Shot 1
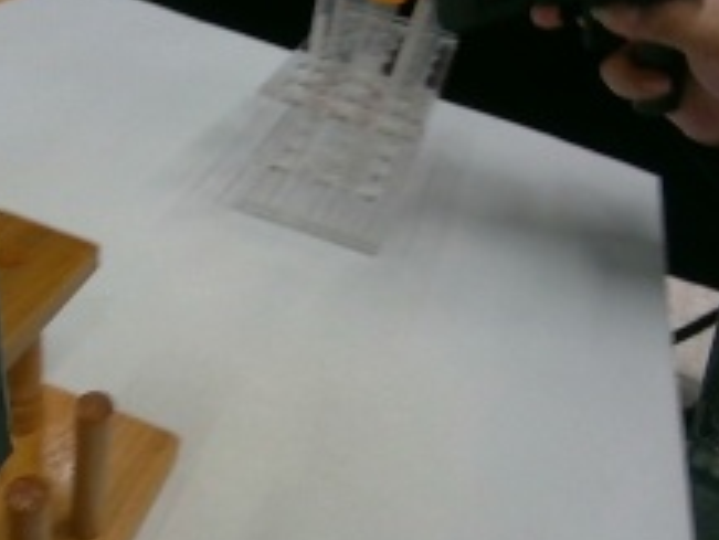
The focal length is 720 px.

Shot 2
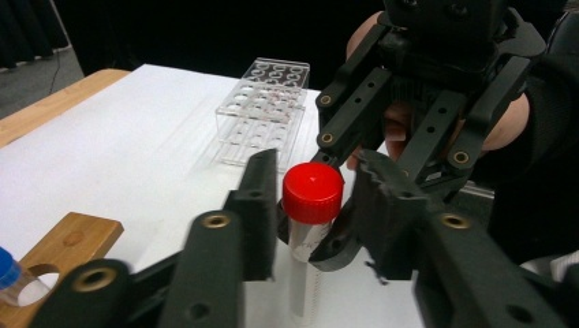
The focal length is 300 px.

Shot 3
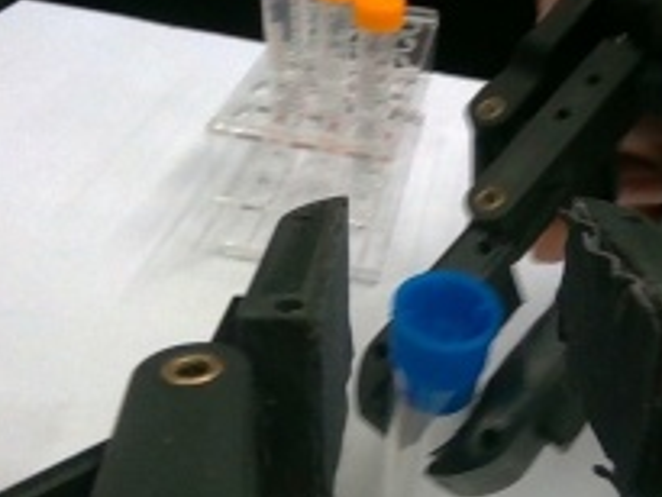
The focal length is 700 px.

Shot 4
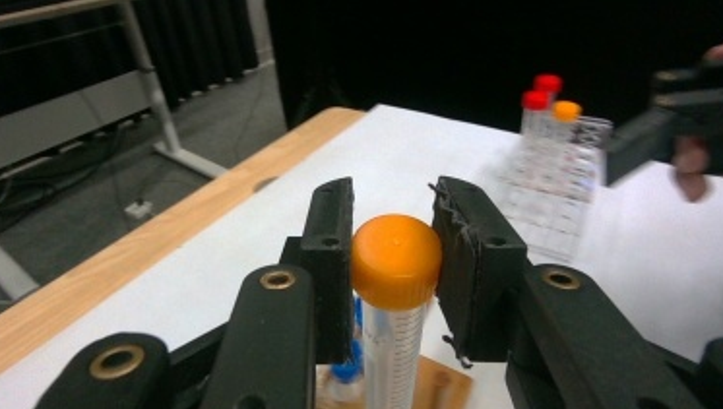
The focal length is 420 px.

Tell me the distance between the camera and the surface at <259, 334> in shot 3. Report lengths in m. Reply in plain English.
About 0.077 meters.
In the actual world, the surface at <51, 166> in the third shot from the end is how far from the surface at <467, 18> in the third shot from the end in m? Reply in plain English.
Around 0.415 meters, point to point.
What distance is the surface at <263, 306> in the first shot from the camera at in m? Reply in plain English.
Roughly 0.329 meters from the viewpoint.
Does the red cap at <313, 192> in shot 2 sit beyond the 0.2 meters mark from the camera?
No
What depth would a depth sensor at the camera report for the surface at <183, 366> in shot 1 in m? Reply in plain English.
0.288 meters or so.
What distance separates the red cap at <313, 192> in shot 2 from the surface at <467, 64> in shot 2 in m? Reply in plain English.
They're about 0.088 meters apart.
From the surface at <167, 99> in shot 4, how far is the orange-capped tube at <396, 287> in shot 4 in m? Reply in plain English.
My estimate is 2.491 meters.
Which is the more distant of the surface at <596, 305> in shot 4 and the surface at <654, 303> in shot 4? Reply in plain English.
It would be the surface at <654, 303> in shot 4.
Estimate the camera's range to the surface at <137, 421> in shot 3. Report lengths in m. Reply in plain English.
I'd say 0.067 meters.
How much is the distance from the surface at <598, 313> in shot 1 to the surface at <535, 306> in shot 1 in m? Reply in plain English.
0.036 meters
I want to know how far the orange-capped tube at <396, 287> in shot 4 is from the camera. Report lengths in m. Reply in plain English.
Looks like 0.083 meters.
